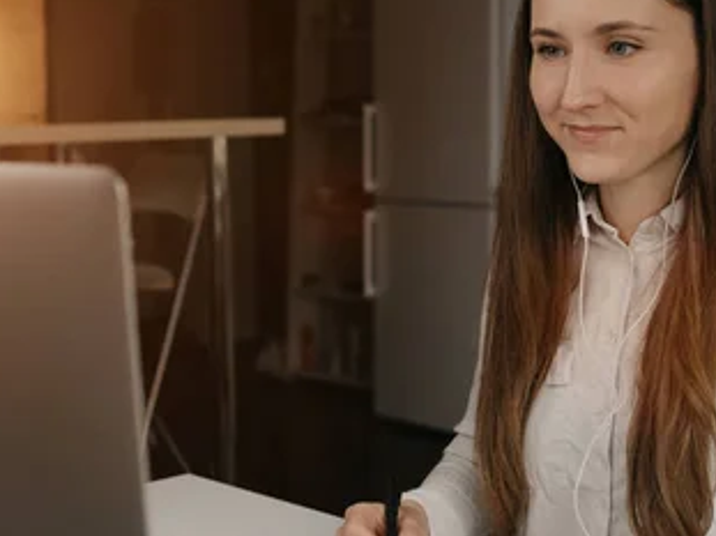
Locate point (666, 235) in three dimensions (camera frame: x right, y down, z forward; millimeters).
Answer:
(341, -36, 1515)

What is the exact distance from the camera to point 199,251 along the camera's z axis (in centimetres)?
553

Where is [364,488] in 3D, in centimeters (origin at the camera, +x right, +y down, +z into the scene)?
(2, 69, 429)

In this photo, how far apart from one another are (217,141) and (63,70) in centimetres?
172

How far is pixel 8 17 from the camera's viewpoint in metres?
4.39

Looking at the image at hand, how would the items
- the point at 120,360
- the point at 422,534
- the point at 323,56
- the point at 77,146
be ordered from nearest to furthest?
the point at 120,360 → the point at 422,534 → the point at 77,146 → the point at 323,56

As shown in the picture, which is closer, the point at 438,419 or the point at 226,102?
the point at 438,419

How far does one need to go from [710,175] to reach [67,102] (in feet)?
13.5

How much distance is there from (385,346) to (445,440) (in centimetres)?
45

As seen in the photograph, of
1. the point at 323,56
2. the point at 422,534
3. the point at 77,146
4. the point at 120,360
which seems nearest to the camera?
the point at 120,360

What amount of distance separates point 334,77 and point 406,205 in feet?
3.62

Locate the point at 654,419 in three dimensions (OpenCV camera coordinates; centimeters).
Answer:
(30, 16, 140)

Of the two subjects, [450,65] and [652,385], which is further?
[450,65]

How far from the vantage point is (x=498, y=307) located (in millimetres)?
1588

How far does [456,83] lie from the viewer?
4.80 m

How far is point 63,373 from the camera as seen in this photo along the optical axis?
0.72 m

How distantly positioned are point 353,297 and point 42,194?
16.3 feet

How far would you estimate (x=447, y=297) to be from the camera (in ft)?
16.1

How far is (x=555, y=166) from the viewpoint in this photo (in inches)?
62.1

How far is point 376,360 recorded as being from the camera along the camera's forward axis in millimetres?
5230

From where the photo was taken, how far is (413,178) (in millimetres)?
4998

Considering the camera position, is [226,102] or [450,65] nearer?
[450,65]

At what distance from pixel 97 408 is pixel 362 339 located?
203 inches
